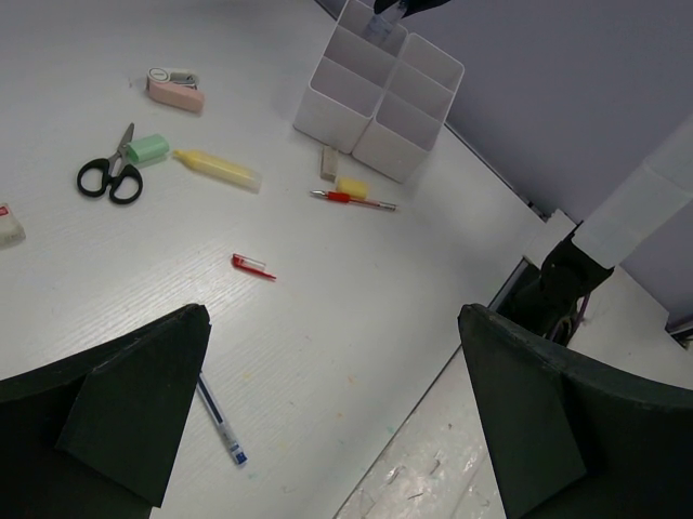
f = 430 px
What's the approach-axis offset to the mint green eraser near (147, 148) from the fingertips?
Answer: 0.300 m.
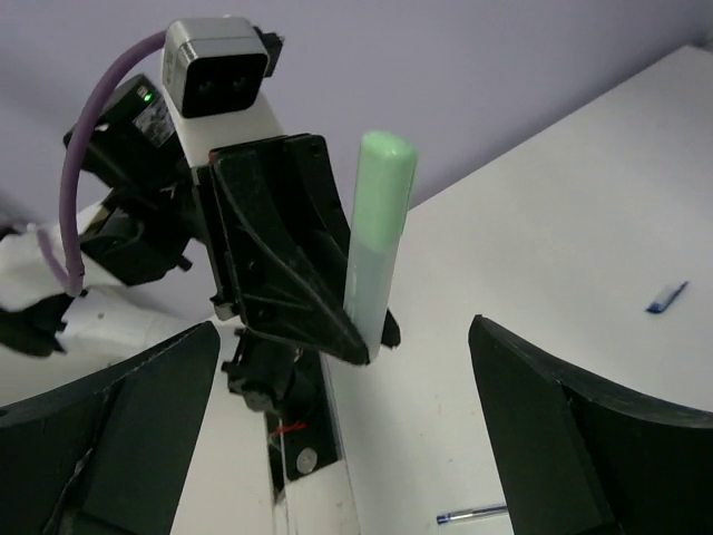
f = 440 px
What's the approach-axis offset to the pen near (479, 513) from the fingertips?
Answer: 0.008 m.
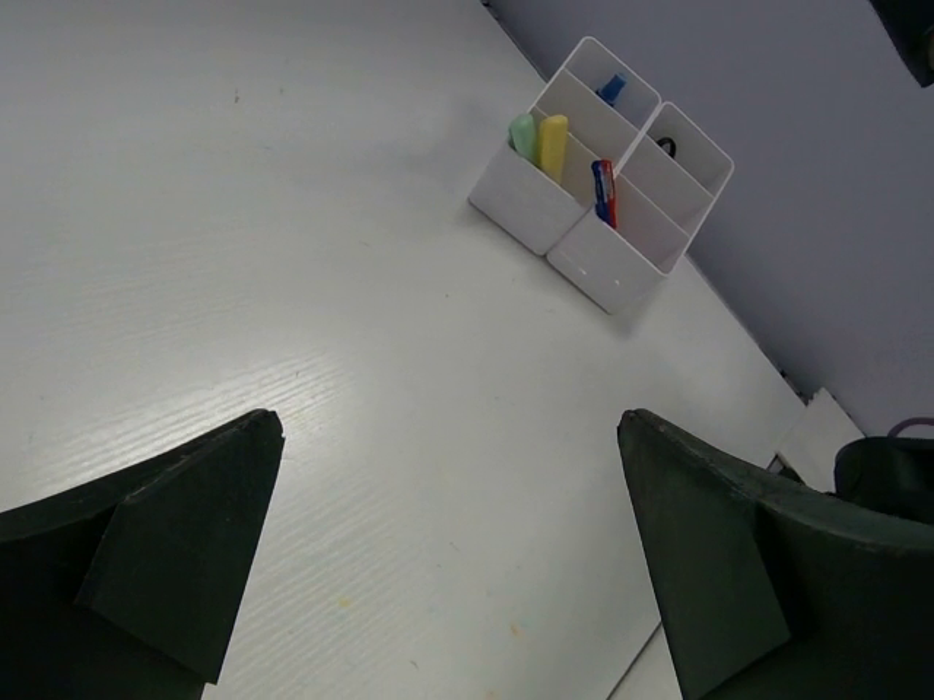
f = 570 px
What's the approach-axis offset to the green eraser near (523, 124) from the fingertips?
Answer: 0.365 m.
